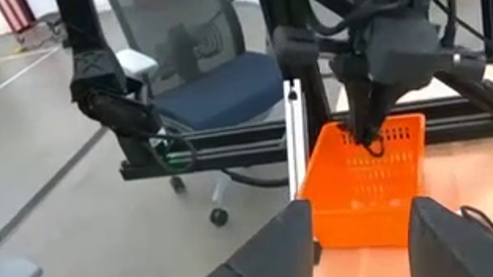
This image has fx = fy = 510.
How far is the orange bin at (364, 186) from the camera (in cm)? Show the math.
Physical size ≈ 12.1 cm
Edge pixels: (304, 180), (422, 180)
Size in the image = 422 - 304 = 118 px
Depth = focal length × physical size / size in the image = 510 × 12.1 / 118 = 52.3 cm
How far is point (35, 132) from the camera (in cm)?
326.4
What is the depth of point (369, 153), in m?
0.556
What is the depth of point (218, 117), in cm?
179.3
